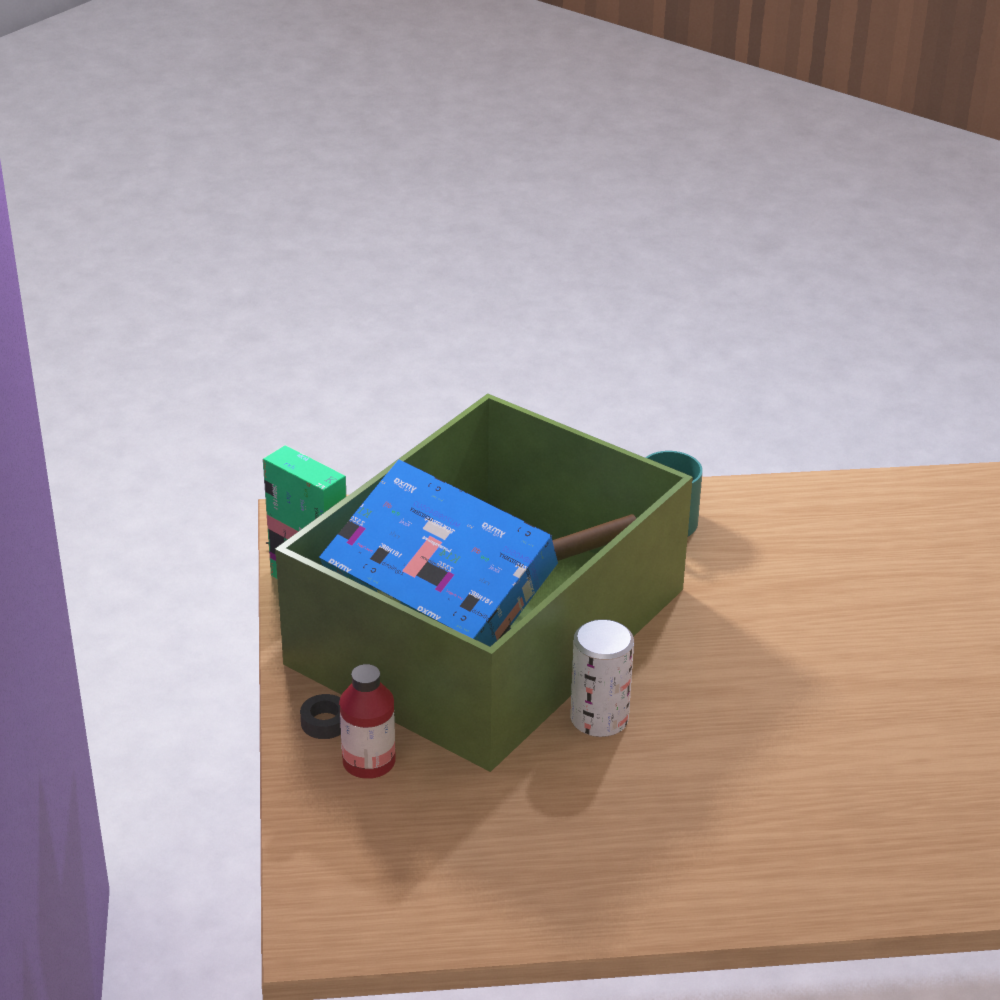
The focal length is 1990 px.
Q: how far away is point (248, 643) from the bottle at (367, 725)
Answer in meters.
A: 1.37
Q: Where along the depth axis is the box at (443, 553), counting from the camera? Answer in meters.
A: 2.21
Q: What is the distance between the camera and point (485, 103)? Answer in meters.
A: 5.25
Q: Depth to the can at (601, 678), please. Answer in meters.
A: 2.17
